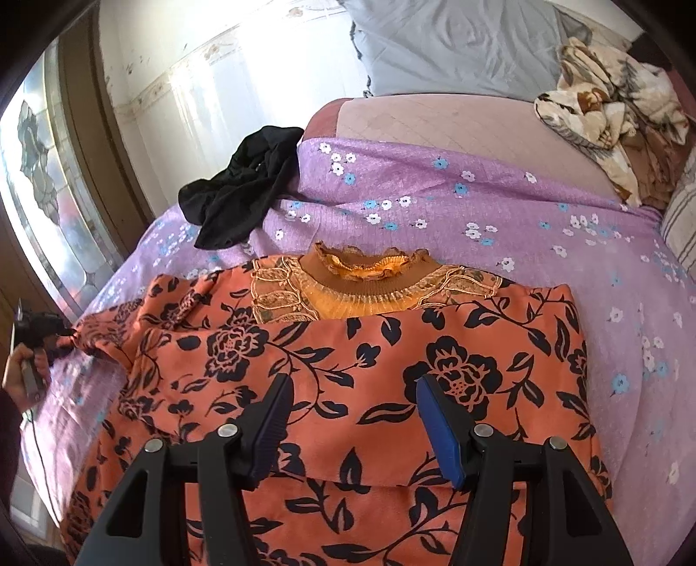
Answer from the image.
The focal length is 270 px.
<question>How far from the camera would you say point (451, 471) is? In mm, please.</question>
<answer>I'd say 63 mm.</answer>
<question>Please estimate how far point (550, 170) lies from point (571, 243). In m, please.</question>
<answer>My estimate is 0.164 m.</answer>
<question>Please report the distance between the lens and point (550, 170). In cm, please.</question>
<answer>Point (550, 170) sits about 33.7 cm away.</answer>
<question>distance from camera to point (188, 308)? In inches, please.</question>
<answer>I'd say 11.6 in.</answer>
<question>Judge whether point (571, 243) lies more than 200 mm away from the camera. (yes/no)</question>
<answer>Yes.</answer>
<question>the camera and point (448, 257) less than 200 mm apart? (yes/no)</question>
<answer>No.</answer>
